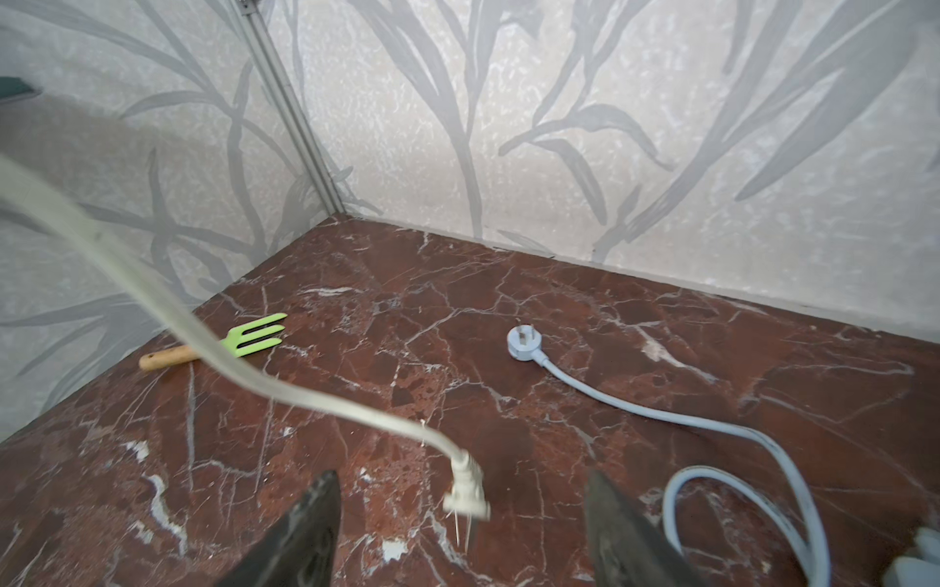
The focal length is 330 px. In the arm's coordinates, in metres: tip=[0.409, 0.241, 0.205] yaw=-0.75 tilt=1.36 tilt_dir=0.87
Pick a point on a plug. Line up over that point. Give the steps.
Plug: at (466, 496)
Spot straight below the gripper: below the image
Offset right in the image ≈ -0.035 m
Offset up in the image ≈ 0.073 m
Image right, in the arm's axes = (cos(yaw), sin(yaw)) = (cos(-0.75), sin(-0.75)) = (0.732, -0.682)
Image up, in the arm's axes = (-sin(yaw), cos(yaw)) = (0.682, 0.732)
Move = offset right × image right + offset up × image up = -0.035 × (0.732, -0.682) + 0.073 × (0.682, 0.732) = (0.024, 0.077) m
Target = tip + move = (0.409, 0.241) + (0.024, 0.077) = (0.433, 0.318) m
Distance to move = √(0.024² + 0.077²) = 0.081 m
Lined up already (within 0.02 m)? 0.081 ≥ 0.02, so no
